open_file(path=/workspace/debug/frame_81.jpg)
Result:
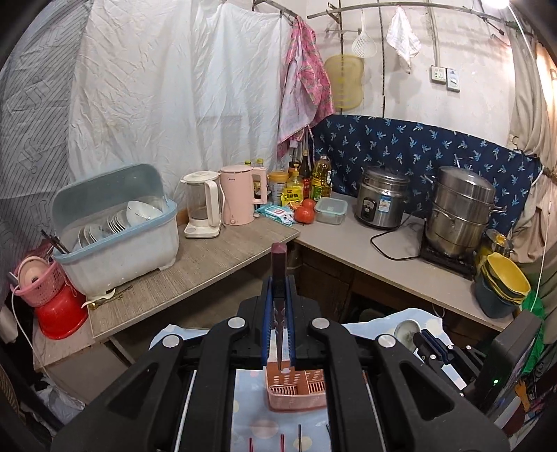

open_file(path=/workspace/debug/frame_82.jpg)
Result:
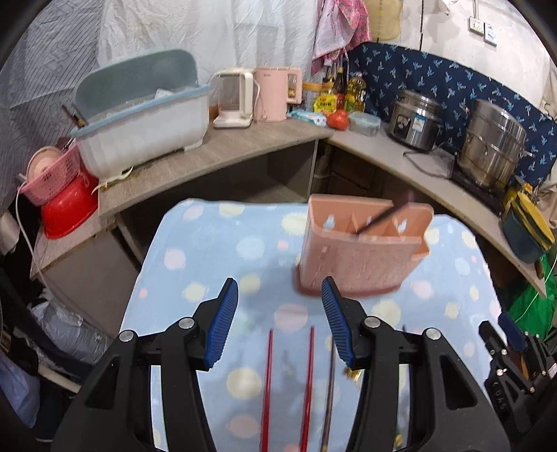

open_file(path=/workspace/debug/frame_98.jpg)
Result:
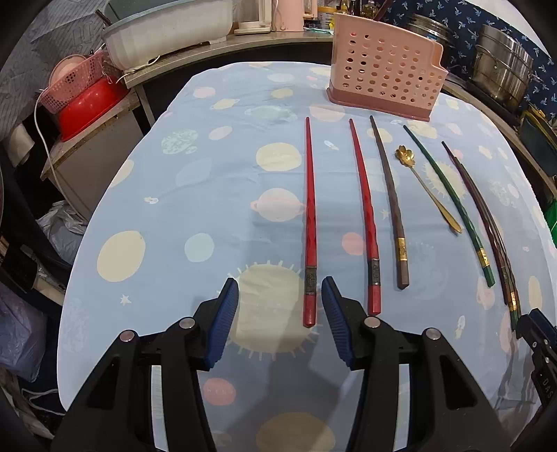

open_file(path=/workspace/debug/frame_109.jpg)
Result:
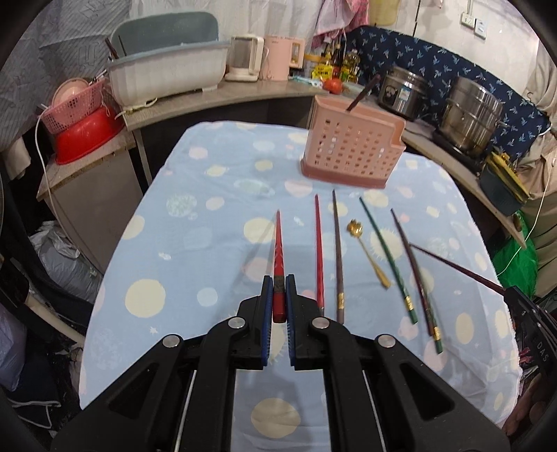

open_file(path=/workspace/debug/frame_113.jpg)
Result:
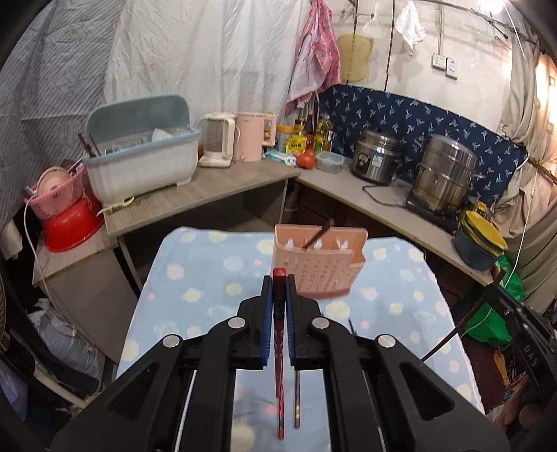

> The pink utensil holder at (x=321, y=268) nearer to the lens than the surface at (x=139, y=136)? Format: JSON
{"result": true}
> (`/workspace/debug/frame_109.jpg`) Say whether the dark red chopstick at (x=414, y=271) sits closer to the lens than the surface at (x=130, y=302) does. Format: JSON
{"result": false}
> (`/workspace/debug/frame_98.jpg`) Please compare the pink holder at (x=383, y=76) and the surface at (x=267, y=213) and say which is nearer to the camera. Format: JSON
{"result": "surface at (x=267, y=213)"}
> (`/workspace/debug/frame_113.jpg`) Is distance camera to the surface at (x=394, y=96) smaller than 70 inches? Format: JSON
{"result": true}
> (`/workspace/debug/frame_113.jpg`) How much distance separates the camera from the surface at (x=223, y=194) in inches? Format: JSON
{"result_in": 27.1}
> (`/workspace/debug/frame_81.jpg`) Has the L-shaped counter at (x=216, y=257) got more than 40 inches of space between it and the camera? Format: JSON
{"result": false}
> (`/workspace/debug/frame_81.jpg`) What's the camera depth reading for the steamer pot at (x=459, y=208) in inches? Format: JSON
{"result_in": 21.9}
